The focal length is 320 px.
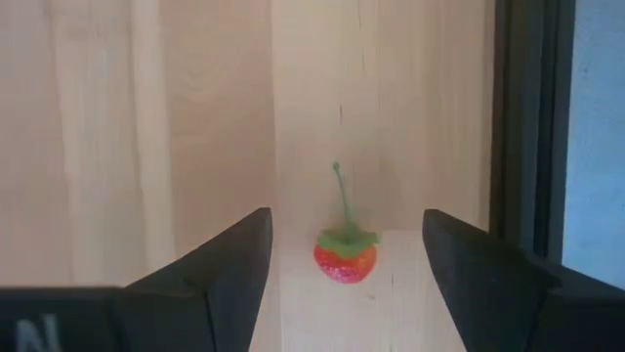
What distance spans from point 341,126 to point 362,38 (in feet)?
0.13

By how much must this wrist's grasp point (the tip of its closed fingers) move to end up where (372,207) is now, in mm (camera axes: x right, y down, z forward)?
(18, -4, 41)

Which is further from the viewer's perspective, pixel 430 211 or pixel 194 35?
pixel 194 35

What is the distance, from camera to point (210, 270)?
0.215 feet

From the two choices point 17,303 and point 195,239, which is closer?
point 17,303

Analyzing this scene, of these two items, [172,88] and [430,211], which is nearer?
[430,211]

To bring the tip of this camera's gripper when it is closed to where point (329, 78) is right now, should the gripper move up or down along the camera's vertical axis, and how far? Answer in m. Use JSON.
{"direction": "up", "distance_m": 0.063}

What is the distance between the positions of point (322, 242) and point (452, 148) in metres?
0.07

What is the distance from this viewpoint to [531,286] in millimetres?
60

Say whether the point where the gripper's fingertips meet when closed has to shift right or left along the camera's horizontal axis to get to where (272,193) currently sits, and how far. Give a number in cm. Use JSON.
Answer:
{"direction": "left", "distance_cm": 2.9}

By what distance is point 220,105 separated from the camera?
14.3cm

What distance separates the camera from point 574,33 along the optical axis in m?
0.14

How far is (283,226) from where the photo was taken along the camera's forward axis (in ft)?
0.49

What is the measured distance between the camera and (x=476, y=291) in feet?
0.25

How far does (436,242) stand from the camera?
0.10 m

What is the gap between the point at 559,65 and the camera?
134 millimetres

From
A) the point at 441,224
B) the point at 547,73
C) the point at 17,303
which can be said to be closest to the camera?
the point at 17,303

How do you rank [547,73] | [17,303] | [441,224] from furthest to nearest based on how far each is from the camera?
[547,73] > [441,224] > [17,303]

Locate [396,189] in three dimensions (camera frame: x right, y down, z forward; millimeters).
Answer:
(40, 6, 150)

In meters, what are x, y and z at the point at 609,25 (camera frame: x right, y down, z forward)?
(0.135, -0.068, 0.144)

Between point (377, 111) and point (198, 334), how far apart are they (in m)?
0.12

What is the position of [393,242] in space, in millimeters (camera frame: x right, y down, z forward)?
(39, 31, 152)

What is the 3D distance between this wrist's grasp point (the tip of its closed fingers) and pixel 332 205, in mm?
41

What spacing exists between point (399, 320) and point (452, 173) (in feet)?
0.25

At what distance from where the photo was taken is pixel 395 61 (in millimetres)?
144

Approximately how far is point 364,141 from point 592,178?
0.360 feet

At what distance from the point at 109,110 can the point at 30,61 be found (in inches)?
1.50
